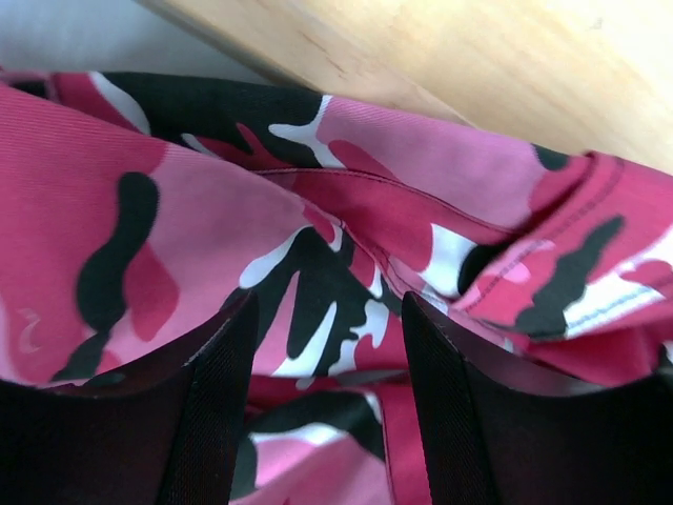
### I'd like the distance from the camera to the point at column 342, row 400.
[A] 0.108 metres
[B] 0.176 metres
[B]

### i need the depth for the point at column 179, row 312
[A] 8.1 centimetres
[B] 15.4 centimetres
[B]

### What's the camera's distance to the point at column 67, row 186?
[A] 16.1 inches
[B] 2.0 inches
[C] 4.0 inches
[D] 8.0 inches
[C]

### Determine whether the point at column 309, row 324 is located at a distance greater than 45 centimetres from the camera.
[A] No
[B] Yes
[A]

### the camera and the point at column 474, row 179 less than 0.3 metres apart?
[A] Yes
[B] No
[A]

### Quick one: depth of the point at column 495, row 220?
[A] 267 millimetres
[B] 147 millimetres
[B]

